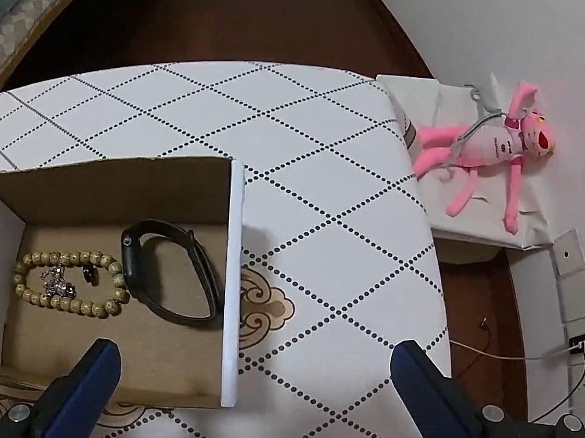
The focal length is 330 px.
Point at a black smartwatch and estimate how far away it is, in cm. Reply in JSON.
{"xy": [151, 227], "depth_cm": 19.5}
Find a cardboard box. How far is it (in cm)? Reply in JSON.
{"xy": [77, 205], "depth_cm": 19.2}
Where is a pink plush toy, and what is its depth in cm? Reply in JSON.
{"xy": [525, 133], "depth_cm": 44.5}
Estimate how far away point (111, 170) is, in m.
0.16
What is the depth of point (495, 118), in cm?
51.3
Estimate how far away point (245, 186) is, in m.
0.24
